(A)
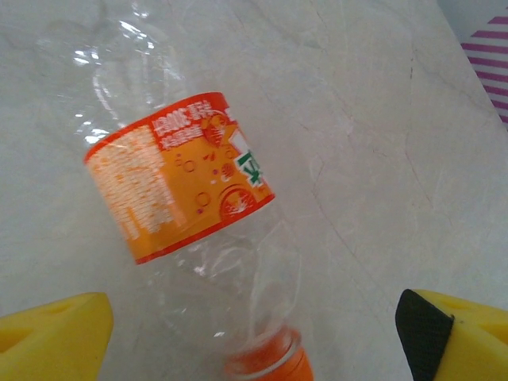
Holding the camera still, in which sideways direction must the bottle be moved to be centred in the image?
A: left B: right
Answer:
B
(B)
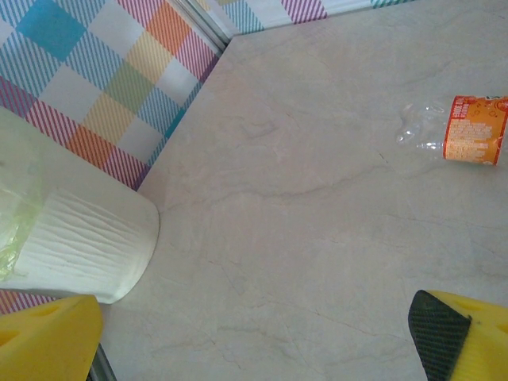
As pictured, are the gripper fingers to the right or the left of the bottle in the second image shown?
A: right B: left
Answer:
B
